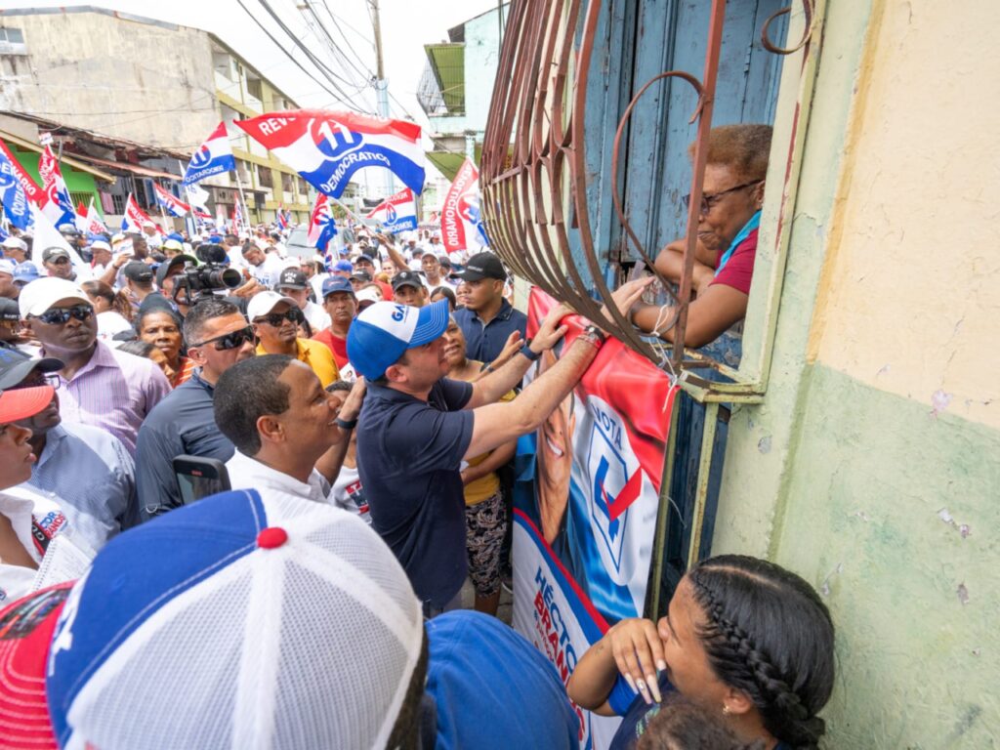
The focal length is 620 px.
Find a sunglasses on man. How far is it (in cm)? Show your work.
Pixel: (230, 339)
Edges: (189, 345), (253, 334)
Span in the image = √((253 - 189)² + (345 - 334)²) = 65 px
True span ≈ 18.4 cm
Depth = focal length · true span / span in the image = 620 · 18.4 / 65 = 175.5 cm
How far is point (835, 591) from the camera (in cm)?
80.9
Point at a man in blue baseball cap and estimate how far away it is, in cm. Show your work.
Pixel: (443, 429)
Edges: (395, 552), (560, 306)
Span in the image = √((560 - 395)² + (552 - 306)²) = 296 px
True span ≈ 65.9 cm
Depth = focal length · true span / span in the image = 620 · 65.9 / 296 = 138.0 cm
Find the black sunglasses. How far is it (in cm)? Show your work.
Pixel: (716, 197)
Edges: (684, 207), (762, 181)
Span in the image = √((762 - 684)² + (207 - 181)²) = 82 px
True span ≈ 14.2 cm
Depth = focal length · true span / span in the image = 620 · 14.2 / 82 = 107.4 cm
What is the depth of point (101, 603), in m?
0.58
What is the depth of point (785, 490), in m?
0.86
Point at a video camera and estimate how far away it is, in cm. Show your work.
Pixel: (205, 276)
Edges: (174, 300), (228, 258)
Span in the image = √((228 - 174)² + (300 - 258)²) = 68 px
True span ≈ 32.7 cm
Depth = focal length · true span / span in the image = 620 · 32.7 / 68 = 298.1 cm
